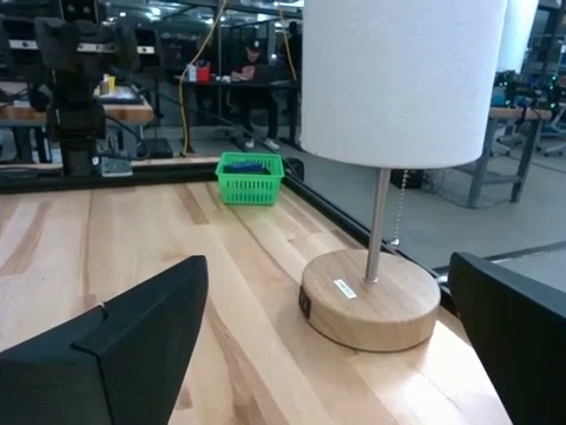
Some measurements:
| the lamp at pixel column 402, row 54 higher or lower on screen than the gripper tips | higher |
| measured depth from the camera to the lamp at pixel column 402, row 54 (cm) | 25.0 |
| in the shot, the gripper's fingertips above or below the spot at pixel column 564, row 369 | above |
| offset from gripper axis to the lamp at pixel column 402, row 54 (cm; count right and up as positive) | +5.6, +6.4 |
